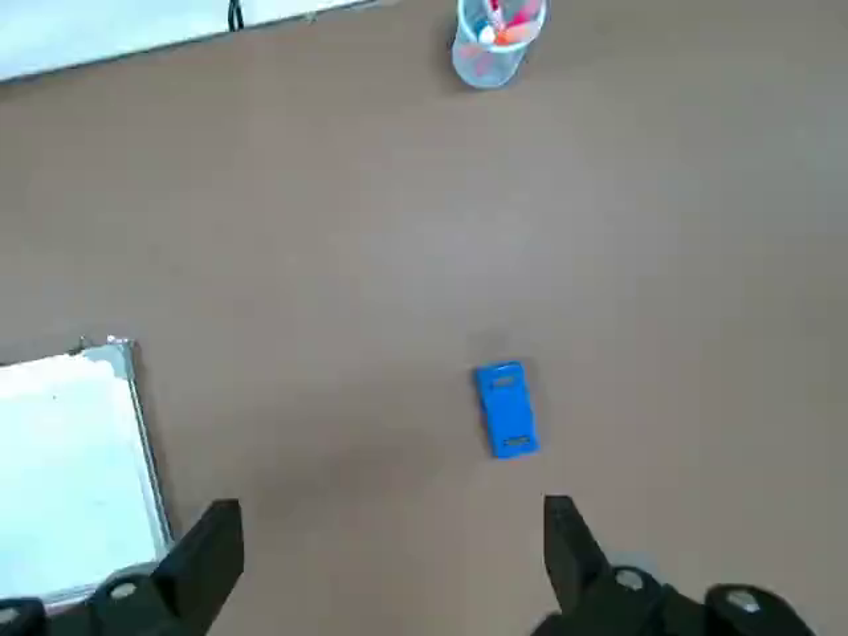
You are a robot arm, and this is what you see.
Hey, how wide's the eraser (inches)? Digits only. 2.3
